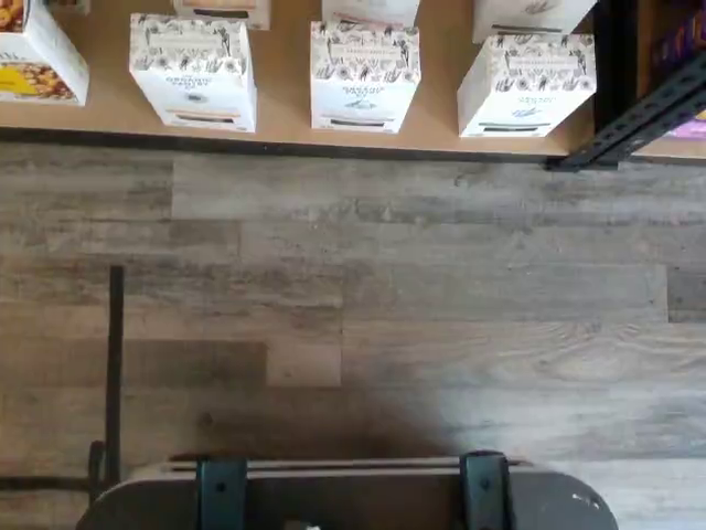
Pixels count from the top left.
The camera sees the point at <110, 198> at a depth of 950 mm.
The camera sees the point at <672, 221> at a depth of 1011 mm.
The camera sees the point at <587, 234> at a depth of 998 mm.
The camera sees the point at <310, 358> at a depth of 944 mm.
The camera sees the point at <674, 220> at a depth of 1012 mm.
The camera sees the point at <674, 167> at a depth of 1022 mm.
